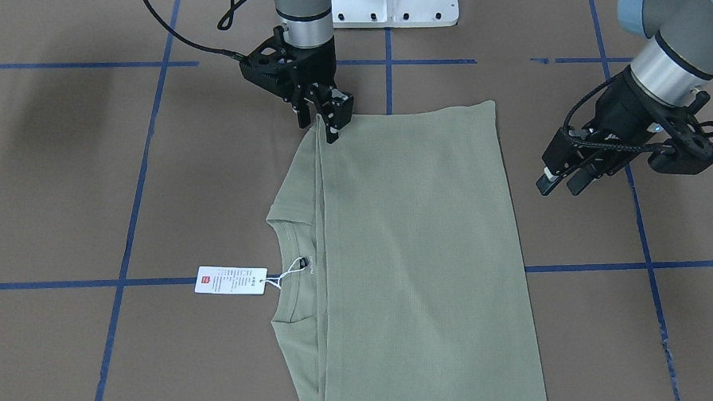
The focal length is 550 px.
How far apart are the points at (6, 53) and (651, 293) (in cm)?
116.4
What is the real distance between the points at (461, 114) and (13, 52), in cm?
79.8
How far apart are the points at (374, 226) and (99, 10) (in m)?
0.677
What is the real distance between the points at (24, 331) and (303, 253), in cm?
40.0
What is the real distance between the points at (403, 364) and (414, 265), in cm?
14.4
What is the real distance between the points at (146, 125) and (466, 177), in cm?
54.4
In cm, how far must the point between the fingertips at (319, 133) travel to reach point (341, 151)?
5.0
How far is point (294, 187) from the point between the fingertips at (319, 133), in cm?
10.2
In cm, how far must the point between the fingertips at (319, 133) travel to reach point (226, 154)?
15.6
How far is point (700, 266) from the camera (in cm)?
85.9
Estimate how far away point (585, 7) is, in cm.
107.5
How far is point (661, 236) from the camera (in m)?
0.882
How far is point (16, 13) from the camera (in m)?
1.011
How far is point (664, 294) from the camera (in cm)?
84.1
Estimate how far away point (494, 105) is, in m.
0.951
